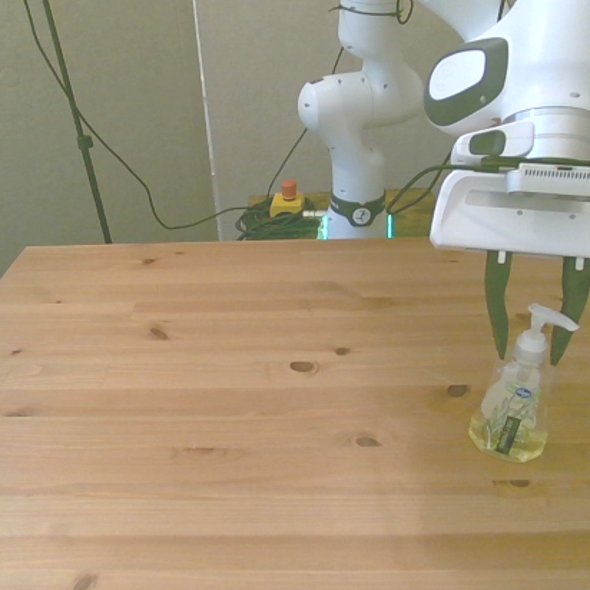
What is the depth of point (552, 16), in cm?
49.7
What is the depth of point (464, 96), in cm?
54.8
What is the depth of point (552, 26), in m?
0.496
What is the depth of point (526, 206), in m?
0.512
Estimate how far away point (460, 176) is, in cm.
52.1
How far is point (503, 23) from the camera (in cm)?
54.3
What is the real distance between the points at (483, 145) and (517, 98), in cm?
5.6
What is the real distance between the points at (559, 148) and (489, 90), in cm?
9.1
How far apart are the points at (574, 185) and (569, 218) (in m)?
0.029
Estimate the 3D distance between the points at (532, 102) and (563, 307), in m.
0.185
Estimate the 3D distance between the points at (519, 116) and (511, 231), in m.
0.103
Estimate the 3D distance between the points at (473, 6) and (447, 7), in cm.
3.0
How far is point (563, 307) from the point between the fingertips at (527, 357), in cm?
5.5
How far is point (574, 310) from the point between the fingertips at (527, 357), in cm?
5.9
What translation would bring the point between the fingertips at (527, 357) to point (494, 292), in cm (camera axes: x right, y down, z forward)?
-3.0, -5.9, 0.1
